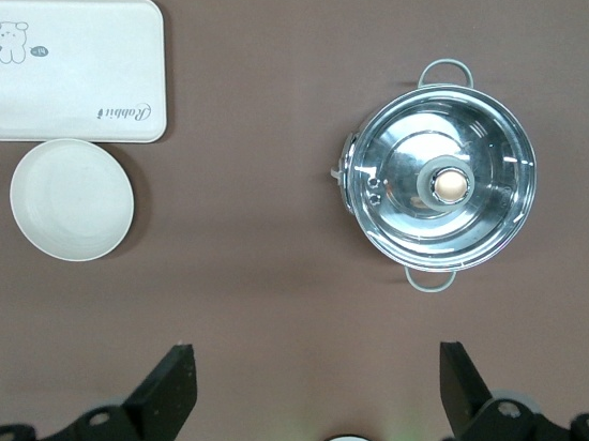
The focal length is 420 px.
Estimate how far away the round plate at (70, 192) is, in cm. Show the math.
Actual span: about 19.5 cm
Opposite edges: (11, 200), (133, 200)
Span in the image = 133 - 11 = 122 px
Distance = focal length * actual span / span in the image = 420 * 19.5 / 122 = 67.1 cm
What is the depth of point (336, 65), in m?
0.644
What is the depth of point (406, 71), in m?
0.643
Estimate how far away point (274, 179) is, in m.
0.667
